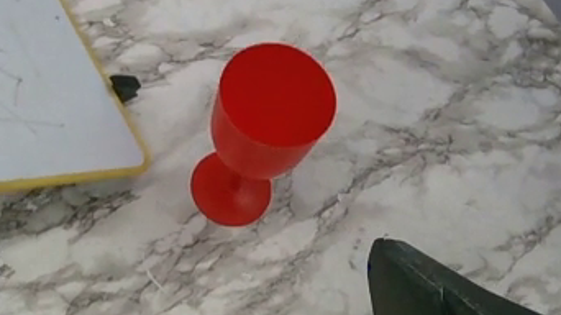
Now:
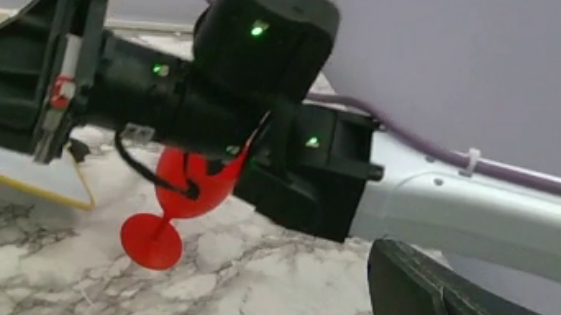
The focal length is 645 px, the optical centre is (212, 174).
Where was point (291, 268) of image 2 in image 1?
[417, 190]
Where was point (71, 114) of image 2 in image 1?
moved
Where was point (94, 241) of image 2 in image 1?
[158, 202]
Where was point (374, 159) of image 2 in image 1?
moved
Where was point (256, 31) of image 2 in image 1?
moved
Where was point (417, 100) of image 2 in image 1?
out of view
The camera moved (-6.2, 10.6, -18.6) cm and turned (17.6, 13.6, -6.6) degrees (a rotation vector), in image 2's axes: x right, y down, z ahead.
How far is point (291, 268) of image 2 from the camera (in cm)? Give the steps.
In image 1: (417, 190)
Lens distortion: small
Without the rotation = (417, 190) rotated by (-17.6, -13.6, 6.6) degrees = (249, 407)
Parallax in y = 407 - 268 = 139 px
Pixels from centre = 407 - 174 = 233 px
Depth = (focal length * move down - pixels from centre * move ahead) / parallax = (645 * 10.6 - 233 * (-18.6)) / 139 = (6837 - (-4333.8)) / 139 = 11170.8 / 139 = 80.4 cm
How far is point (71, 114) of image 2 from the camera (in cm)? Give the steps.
In image 1: it moved, so can't triangulate
Depth by eye ~ 34.8 cm
